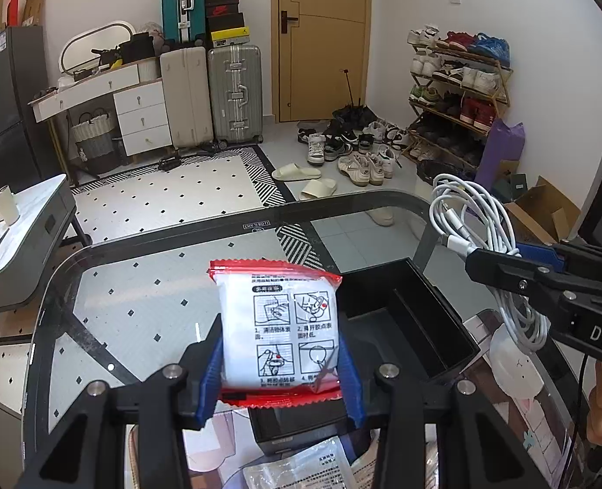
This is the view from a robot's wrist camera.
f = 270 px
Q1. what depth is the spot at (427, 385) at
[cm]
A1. Roughly 7.2 centimetres.

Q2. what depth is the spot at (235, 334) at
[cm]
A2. Roughly 9.6 centimetres.

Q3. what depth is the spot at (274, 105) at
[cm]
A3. Roughly 207.5 centimetres.

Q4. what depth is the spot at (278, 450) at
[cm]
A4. Roughly 14.4 centimetres.

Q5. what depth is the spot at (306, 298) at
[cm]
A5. Roughly 10.7 centimetres.

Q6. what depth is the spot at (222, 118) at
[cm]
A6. Roughly 156.6 centimetres.

